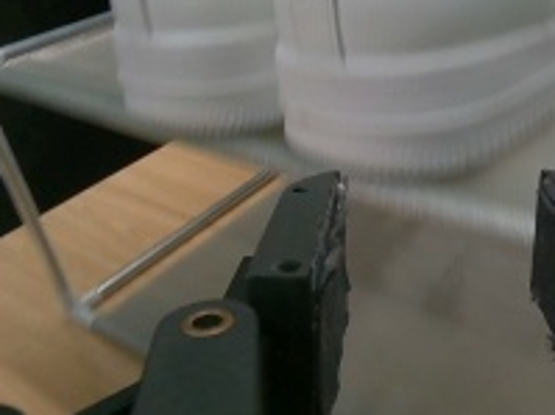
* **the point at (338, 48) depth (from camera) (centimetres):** 18
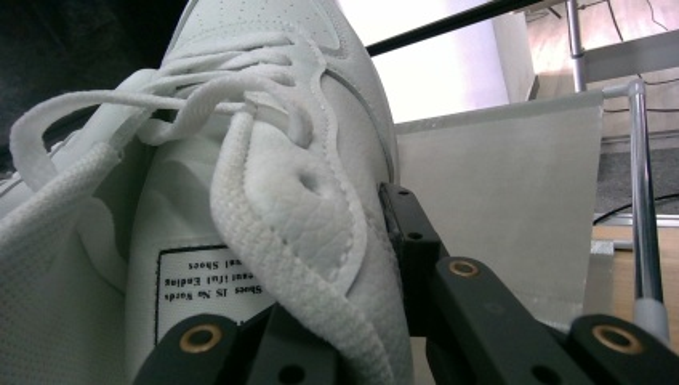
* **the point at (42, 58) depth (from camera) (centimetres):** 106
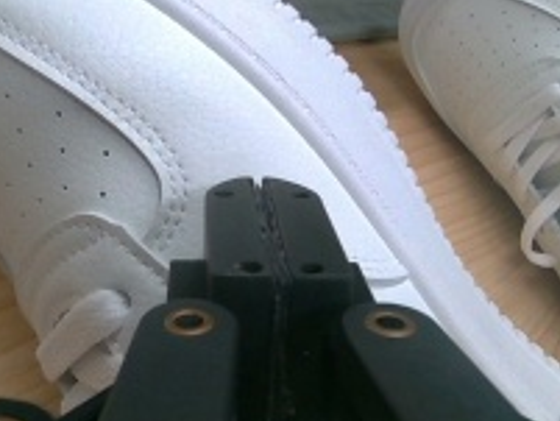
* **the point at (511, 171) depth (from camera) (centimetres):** 31
